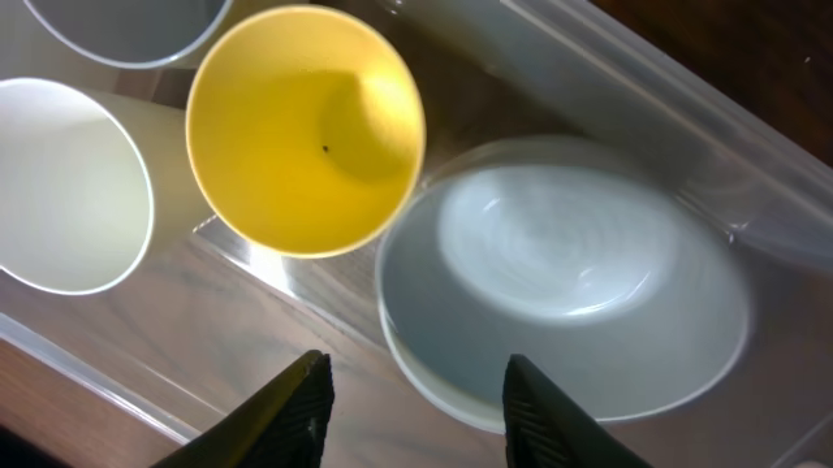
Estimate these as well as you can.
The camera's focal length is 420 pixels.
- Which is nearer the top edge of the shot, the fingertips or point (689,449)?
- the fingertips
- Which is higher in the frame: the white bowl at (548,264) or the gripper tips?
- the white bowl at (548,264)
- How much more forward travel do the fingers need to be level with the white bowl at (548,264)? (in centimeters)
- 11.9 cm
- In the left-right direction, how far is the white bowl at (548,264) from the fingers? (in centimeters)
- right 6.9 cm
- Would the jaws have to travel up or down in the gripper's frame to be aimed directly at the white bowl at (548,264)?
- down
